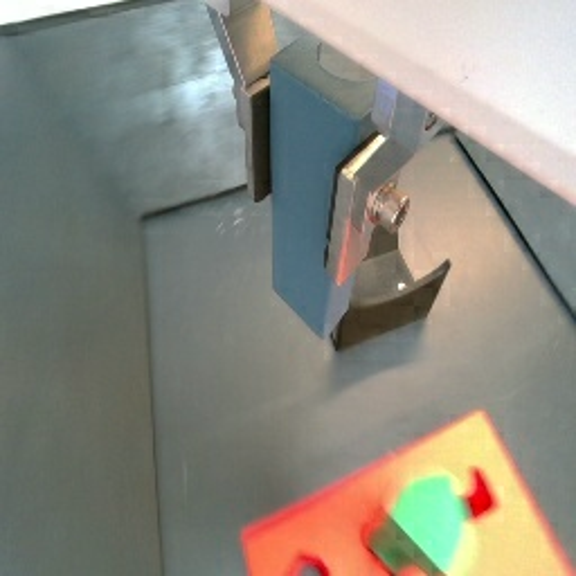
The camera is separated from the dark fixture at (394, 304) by 0.377 m.
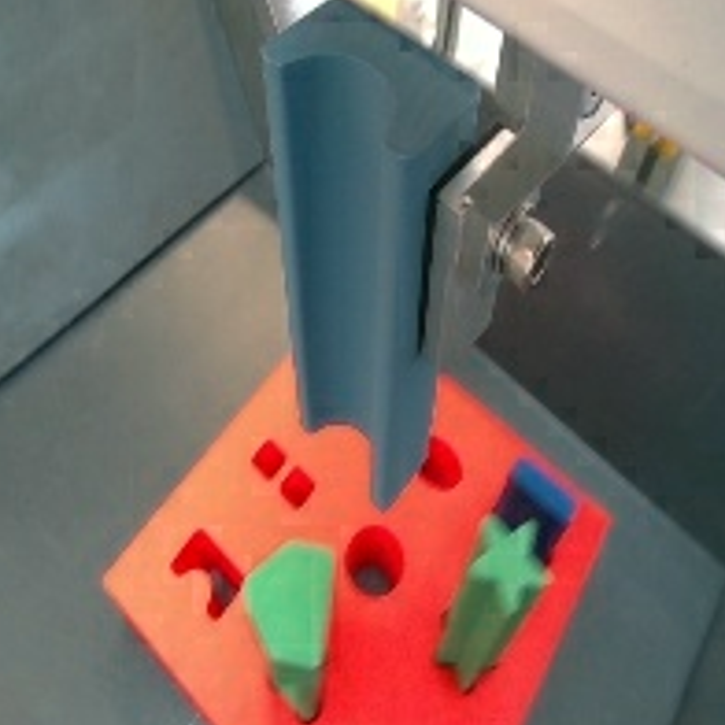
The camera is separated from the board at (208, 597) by 0.341 m.
